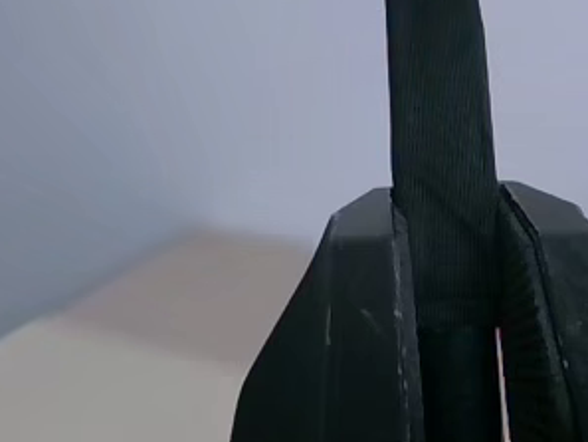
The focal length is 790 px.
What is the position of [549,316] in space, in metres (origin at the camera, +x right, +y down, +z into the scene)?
(0.022, 0.008, 0.068)

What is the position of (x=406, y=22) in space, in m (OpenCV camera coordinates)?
(0.014, -0.025, 0.097)

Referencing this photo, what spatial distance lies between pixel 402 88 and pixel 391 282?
33 mm

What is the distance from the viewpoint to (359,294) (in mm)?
72

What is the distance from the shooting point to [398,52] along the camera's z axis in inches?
3.84

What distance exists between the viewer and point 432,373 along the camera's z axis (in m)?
0.085

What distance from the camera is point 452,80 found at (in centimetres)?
9.4

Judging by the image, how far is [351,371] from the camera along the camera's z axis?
6.4cm

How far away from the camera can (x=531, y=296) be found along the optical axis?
0.072 m

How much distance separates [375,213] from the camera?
9.1 cm

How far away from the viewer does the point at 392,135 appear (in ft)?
0.319

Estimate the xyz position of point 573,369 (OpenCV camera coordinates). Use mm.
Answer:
(22, 12, 62)

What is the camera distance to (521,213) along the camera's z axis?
85mm
